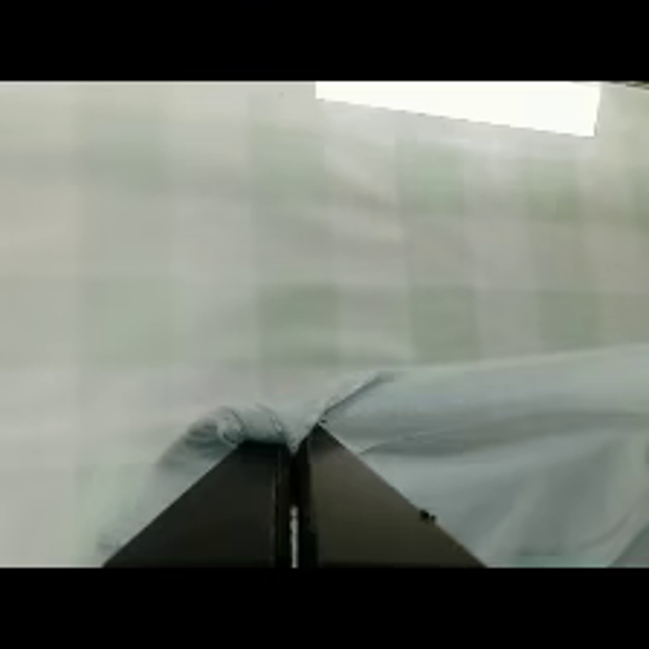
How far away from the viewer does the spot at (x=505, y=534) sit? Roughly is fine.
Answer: 33 cm.
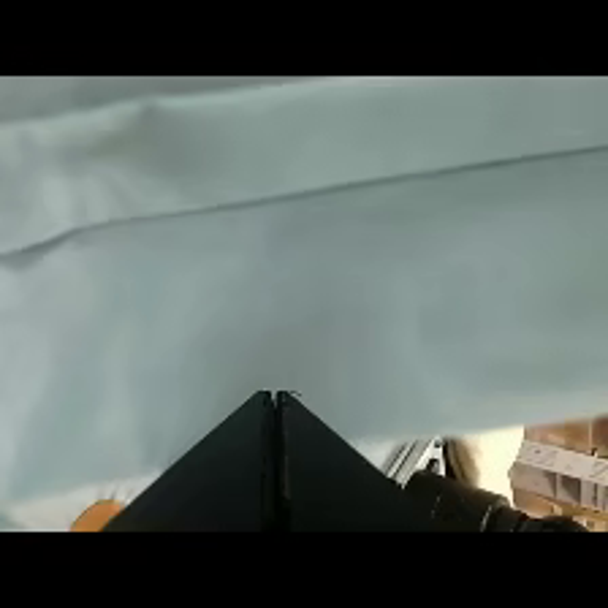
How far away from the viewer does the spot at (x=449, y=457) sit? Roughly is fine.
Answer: 59 cm.
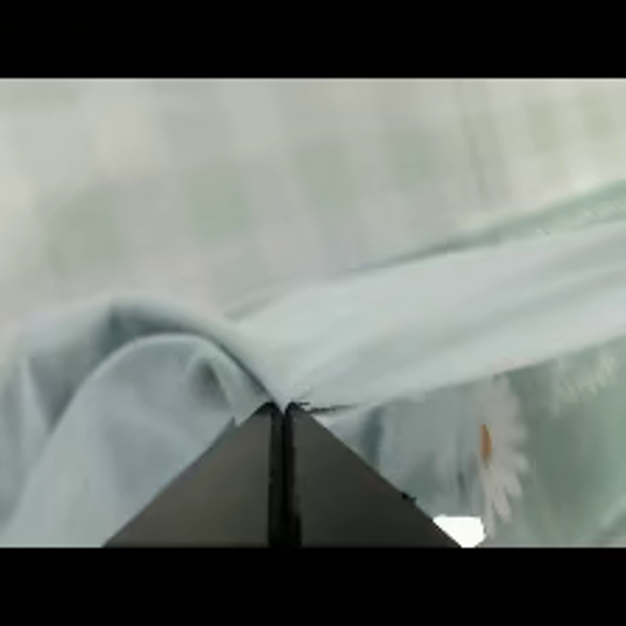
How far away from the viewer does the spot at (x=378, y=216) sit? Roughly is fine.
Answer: 43 cm.
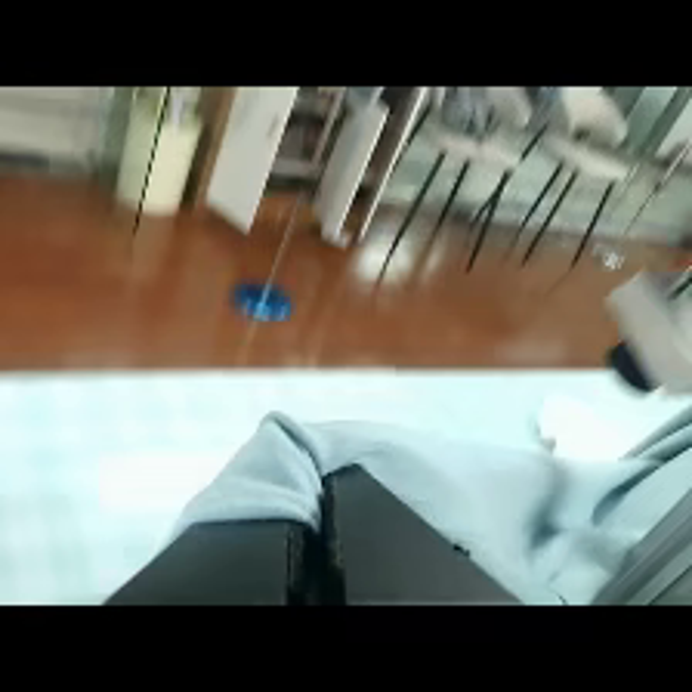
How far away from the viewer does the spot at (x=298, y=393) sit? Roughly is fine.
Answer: 116 cm.
